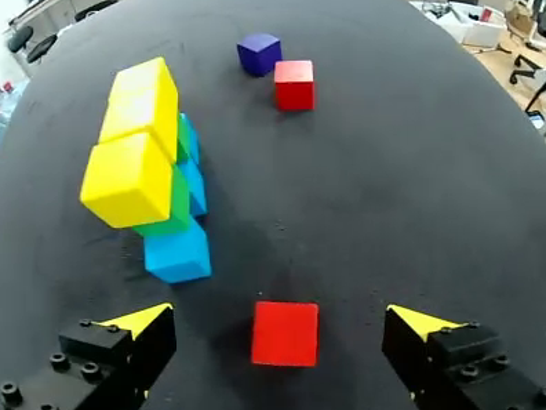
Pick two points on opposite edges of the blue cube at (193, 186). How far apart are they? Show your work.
Physical size ~ 3.7 cm
Endpoints: (186, 160), (202, 214)
Size in the image = sqrt((202 - 186)**2 + (214 - 160)**2) = 56 px
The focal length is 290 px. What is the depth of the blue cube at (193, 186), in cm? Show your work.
Depth = focal length * physical size / size in the image = 290 * 3.7 / 56 = 19.2 cm
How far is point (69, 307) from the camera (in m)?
0.17
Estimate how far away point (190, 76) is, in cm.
27.8
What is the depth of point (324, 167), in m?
0.20
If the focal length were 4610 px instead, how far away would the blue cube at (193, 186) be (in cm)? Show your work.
Depth = focal length * physical size / size in the image = 4610 * 3.7 / 56 = 304.6 cm
